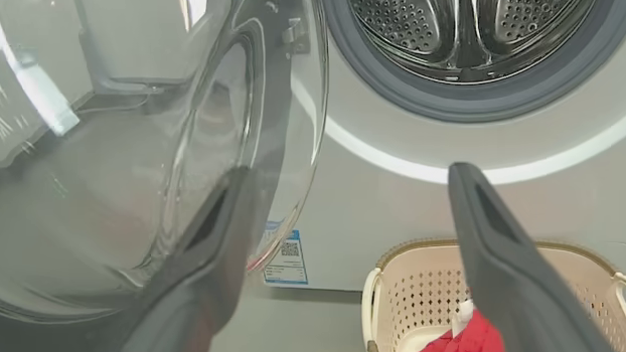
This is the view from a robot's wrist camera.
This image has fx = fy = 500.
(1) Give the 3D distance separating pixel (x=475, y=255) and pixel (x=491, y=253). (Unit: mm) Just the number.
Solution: 4
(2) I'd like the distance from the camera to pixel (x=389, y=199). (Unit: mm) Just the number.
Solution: 568
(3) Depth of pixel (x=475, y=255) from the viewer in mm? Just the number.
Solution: 86
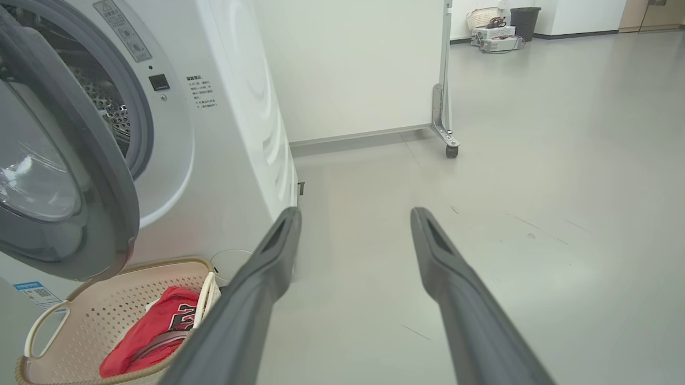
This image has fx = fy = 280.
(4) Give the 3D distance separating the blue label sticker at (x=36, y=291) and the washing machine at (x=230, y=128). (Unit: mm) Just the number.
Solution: 538
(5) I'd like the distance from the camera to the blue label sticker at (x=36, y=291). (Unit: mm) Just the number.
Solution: 517
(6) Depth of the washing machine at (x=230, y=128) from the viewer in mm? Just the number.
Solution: 385
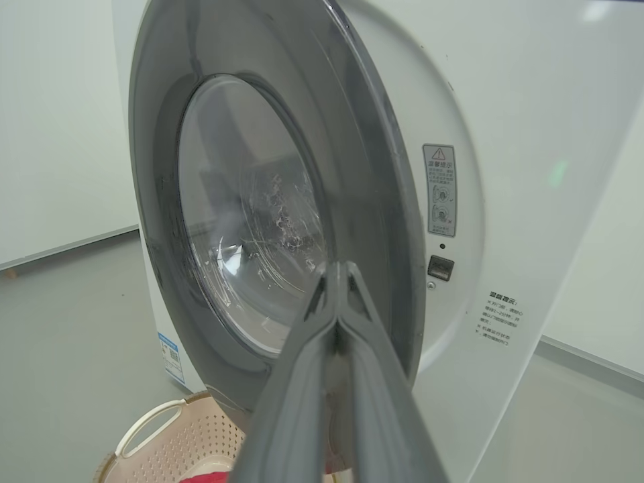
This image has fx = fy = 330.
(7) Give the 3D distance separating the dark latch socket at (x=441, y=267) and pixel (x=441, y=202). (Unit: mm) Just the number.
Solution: 51
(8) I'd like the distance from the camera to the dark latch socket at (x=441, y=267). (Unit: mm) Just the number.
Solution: 260
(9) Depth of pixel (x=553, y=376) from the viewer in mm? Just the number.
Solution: 796
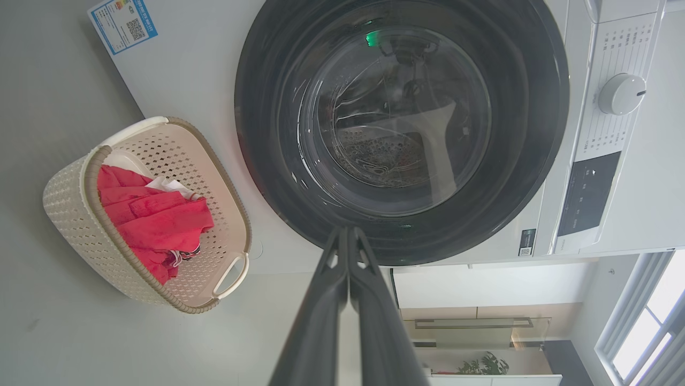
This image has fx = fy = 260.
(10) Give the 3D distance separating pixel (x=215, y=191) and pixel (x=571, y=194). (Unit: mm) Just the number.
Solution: 498
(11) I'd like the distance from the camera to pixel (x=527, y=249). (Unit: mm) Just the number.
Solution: 397
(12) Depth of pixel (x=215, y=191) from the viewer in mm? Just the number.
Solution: 394
